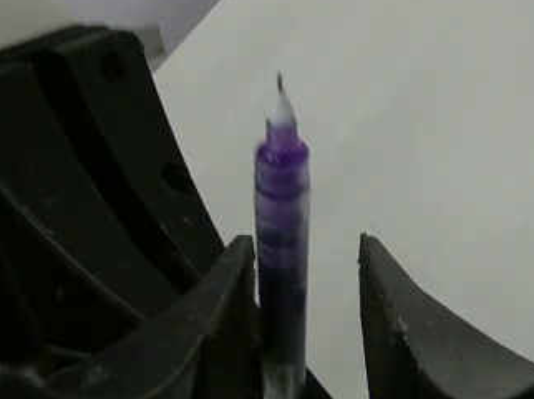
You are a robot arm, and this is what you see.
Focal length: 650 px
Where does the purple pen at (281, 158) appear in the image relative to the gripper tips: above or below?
above
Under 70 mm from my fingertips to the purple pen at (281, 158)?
yes
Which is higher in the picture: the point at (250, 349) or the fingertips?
the fingertips
